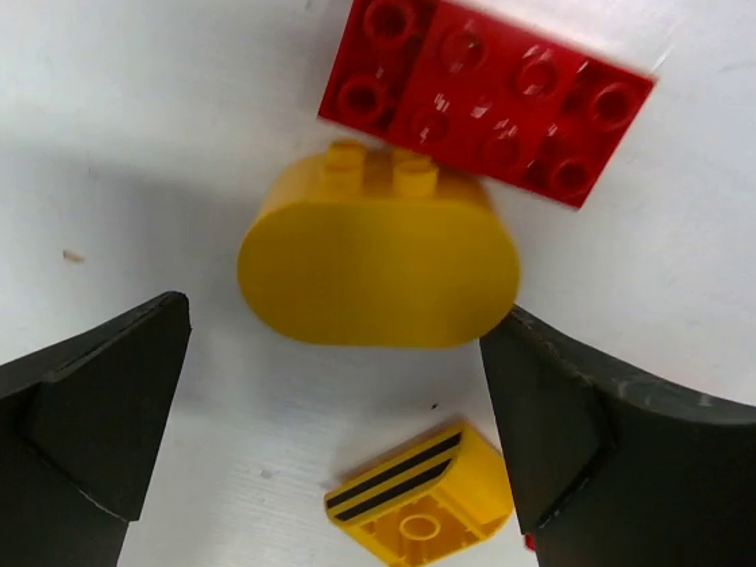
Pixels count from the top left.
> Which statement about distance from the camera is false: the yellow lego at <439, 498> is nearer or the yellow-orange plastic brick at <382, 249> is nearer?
the yellow lego is nearer
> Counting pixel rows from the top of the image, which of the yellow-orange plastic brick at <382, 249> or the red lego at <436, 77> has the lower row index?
the red lego
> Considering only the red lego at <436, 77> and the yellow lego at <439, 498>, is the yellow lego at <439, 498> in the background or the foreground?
the background
